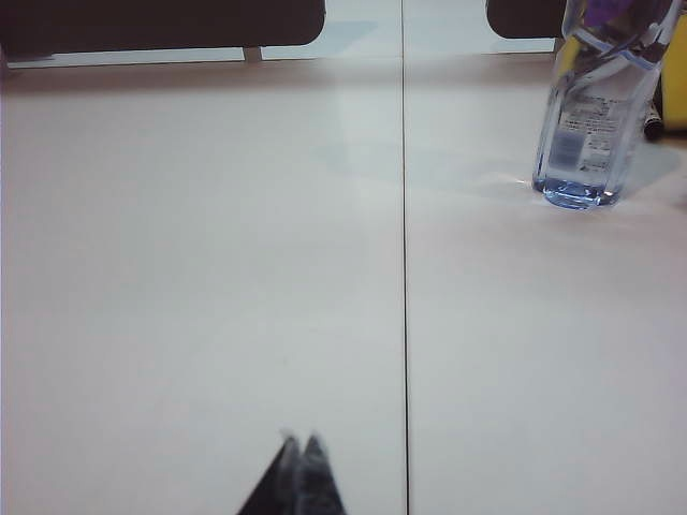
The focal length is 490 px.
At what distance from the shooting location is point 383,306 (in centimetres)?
29.0

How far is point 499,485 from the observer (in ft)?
0.67

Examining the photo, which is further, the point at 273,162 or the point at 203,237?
the point at 273,162

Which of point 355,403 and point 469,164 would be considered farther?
point 469,164

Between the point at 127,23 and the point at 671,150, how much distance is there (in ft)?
2.08

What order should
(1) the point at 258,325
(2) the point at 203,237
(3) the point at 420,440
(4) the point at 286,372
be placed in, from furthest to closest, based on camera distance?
(2) the point at 203,237 → (1) the point at 258,325 → (4) the point at 286,372 → (3) the point at 420,440

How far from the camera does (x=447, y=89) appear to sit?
1.851 feet

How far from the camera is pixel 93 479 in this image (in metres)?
0.21

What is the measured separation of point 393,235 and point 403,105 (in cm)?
24.1

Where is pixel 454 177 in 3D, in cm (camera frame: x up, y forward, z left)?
(6.5, 40.7, -8.7)

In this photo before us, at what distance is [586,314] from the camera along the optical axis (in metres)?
0.28

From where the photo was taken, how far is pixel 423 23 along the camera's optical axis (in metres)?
0.80

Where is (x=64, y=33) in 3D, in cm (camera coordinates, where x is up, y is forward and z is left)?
(29.4, 64.5, 37.6)

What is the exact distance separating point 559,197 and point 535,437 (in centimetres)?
20.4

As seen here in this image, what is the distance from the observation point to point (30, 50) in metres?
0.66

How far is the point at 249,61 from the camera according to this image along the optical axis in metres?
0.67

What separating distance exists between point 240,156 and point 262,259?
0.532ft

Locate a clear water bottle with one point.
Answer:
(585,119)
